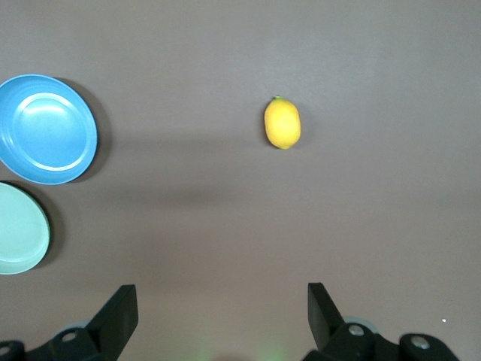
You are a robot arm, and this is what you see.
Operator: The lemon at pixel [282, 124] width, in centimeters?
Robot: 6.2
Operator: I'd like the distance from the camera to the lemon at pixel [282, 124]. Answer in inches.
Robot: 19.0
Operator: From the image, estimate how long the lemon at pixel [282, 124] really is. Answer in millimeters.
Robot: 87
